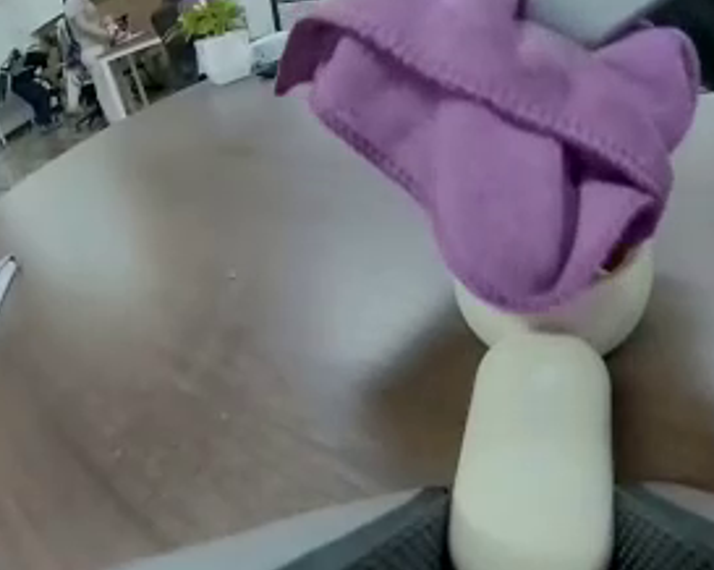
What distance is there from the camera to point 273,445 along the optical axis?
139mm

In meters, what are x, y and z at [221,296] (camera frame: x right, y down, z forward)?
(-0.068, 0.006, 0.208)

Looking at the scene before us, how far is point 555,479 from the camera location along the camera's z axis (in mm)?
76

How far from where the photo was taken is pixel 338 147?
1.056 feet

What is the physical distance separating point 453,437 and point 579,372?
0.050 meters

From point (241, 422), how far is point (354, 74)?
0.397 ft

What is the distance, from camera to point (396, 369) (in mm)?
148

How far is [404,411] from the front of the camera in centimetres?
13.4

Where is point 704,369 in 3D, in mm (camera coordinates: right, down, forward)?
(125, 33, 106)

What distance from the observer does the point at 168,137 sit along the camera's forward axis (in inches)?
17.51

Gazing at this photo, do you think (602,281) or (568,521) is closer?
(568,521)

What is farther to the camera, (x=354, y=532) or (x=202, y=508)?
(x=202, y=508)

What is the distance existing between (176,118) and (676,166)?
0.550 m

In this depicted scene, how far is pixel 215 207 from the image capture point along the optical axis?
28.4cm

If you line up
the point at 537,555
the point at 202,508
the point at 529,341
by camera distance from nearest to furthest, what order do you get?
the point at 537,555
the point at 529,341
the point at 202,508

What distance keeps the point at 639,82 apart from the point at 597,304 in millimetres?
63

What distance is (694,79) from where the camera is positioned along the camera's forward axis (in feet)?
0.242

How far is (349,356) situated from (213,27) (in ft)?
1.969

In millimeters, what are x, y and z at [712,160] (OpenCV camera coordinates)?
(263, -105, 214)

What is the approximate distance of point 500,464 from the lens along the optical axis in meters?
0.084

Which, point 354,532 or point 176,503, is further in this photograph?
point 176,503

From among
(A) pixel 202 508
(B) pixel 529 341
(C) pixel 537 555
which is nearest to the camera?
(C) pixel 537 555

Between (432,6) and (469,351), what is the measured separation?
11.4 centimetres
